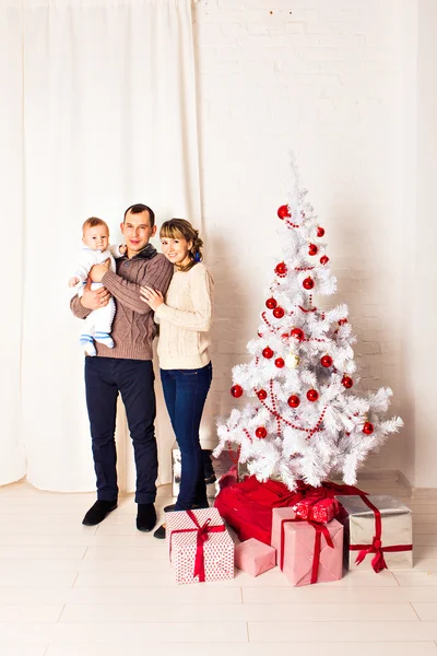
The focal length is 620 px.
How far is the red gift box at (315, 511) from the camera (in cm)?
231.1
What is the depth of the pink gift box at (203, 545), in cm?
223.8
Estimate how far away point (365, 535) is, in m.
2.305
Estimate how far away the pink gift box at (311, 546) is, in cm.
223.4
